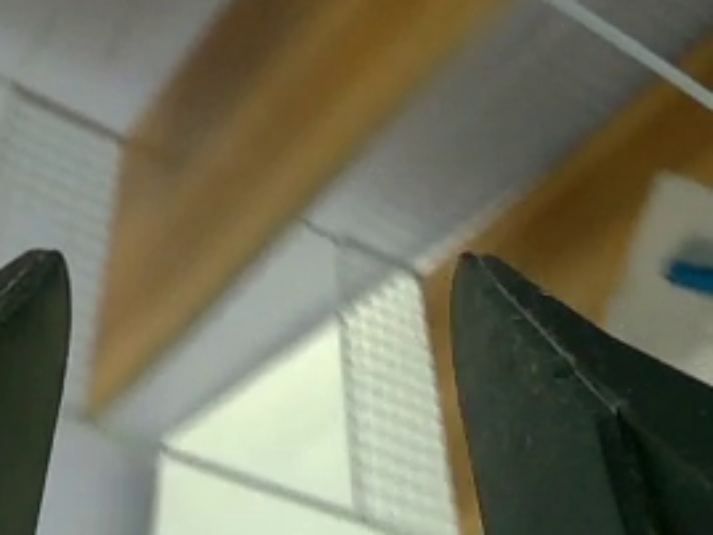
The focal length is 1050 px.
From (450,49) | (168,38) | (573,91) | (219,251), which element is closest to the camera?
(450,49)

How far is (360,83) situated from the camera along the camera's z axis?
37.6 cm

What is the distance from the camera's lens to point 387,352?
0.750 meters

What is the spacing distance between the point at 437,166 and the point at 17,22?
10.58 inches

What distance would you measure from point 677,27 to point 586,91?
0.202ft

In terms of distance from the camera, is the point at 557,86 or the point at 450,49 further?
the point at 557,86

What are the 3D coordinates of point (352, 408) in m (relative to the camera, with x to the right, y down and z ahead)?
(-0.004, 0.097, 0.756)

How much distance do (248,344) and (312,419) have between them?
0.102m

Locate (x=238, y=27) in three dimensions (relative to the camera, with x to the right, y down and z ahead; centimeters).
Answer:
(-5.9, -11.9, 51.2)

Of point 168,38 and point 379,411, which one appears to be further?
point 379,411

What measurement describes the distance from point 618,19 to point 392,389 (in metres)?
0.290

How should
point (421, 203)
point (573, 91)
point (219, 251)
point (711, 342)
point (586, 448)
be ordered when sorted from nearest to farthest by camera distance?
point (586, 448), point (219, 251), point (711, 342), point (573, 91), point (421, 203)

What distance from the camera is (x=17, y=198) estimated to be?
67.3cm

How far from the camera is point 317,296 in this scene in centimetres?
81.2

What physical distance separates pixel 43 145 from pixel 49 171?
0.024 m

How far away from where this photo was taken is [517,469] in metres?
0.116

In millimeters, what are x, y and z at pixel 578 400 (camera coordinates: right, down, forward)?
(19, 11, 93)

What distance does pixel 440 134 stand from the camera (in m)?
0.639

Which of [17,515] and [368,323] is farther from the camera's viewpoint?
[368,323]

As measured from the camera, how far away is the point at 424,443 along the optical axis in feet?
2.243

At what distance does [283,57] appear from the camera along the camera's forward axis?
44.7cm

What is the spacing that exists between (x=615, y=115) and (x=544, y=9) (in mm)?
91

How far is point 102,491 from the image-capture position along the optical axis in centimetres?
97.8
